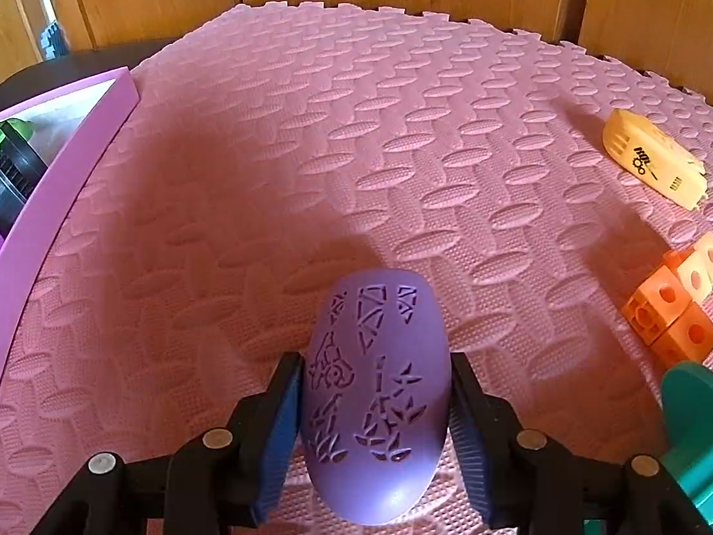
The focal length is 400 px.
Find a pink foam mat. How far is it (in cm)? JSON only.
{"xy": [382, 144], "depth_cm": 20.1}
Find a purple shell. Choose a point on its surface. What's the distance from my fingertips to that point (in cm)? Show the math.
Where the fingertips would meet: pixel (377, 368), depth: about 12.9 cm
Purple shell: pixel (376, 399), depth: about 9.3 cm
Forward = object depth - fingertip depth = 9.3 - 12.9 = -3.6 cm
Right of the fingertips: about 0.0 cm
Down from the fingertips: about -0.2 cm
Distance = sqrt(forward^2 + right^2 + down^2) = sqrt((-3.6)^2 + 0.0^2 + (-0.2)^2) = 3.6 cm
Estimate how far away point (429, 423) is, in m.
0.093
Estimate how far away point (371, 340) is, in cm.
10.2
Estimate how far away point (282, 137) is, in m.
0.206
